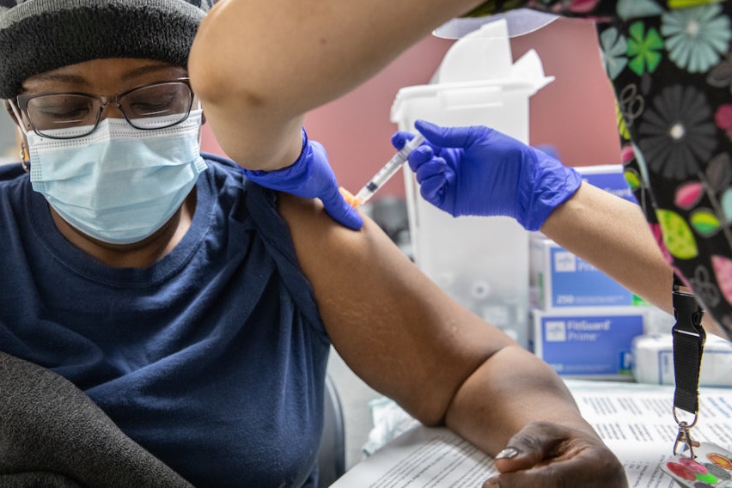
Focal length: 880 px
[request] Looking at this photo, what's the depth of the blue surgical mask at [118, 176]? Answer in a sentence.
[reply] The distance from the camera to the blue surgical mask at [118, 176] is 73.1 cm.
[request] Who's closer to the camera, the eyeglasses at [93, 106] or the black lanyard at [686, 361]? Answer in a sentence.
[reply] Looking at the eyeglasses at [93, 106] and the black lanyard at [686, 361], the camera sits closer to the black lanyard.
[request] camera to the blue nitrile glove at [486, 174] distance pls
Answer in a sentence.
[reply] Along the camera's viewing axis, the blue nitrile glove at [486, 174] is 80.4 cm out.
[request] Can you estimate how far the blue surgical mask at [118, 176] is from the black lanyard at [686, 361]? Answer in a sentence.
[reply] The estimated distance from the blue surgical mask at [118, 176] to the black lanyard at [686, 361] is 45.6 cm.
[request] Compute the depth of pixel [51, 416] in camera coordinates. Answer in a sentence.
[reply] Pixel [51, 416] sits 64.2 cm from the camera.
